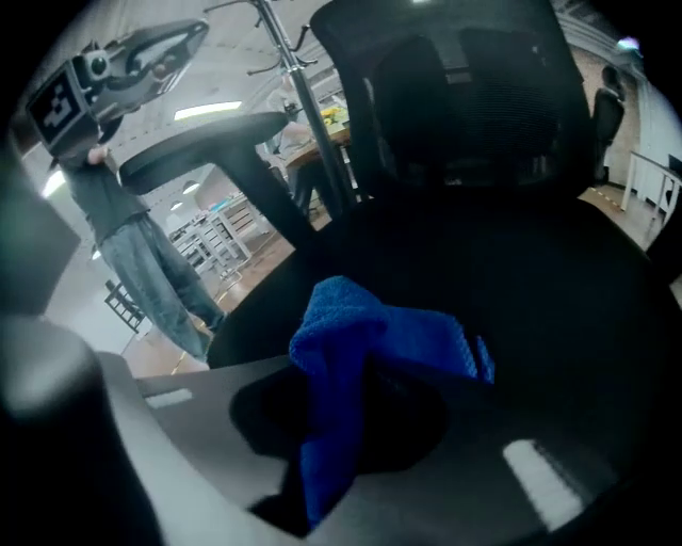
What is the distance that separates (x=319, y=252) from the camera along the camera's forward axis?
9.97 inches

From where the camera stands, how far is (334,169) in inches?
18.61

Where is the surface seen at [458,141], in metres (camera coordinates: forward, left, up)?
(0.193, -0.195, 0.216)

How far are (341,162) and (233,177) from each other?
0.42m

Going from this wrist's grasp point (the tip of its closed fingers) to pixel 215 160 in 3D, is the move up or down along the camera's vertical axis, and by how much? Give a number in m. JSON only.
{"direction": "up", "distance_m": 0.195}

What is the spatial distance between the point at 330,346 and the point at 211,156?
9.91 inches

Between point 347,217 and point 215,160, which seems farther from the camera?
point 347,217

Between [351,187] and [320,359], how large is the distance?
575 mm

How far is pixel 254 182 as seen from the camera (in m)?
0.20

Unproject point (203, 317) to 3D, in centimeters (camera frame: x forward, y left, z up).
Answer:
(79.9, 86.6, -29.6)

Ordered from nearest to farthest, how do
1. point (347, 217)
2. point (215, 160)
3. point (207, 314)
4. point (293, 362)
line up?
point (293, 362), point (215, 160), point (347, 217), point (207, 314)

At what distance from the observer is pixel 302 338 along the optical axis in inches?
2.90

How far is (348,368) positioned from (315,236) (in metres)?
0.25

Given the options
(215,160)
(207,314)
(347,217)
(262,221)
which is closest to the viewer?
(215,160)

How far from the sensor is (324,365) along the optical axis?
2.98 inches

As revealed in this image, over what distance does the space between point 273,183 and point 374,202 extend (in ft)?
0.74

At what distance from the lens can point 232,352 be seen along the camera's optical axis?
6.07 inches

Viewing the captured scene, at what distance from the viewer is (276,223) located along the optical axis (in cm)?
24.0

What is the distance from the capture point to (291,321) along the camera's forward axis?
0.17 metres

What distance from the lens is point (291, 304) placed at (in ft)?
0.60

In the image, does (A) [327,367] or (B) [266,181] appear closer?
(A) [327,367]

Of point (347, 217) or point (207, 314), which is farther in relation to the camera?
point (207, 314)

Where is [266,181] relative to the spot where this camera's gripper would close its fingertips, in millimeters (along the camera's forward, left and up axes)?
(103, 105, 183)

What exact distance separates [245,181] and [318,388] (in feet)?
0.82

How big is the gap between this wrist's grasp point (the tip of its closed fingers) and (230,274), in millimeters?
2113

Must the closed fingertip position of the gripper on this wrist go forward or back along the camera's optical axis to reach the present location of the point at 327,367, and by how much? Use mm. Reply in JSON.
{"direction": "back", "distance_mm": 30}

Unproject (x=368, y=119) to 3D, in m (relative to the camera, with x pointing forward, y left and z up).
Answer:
(0.231, -0.047, 0.274)
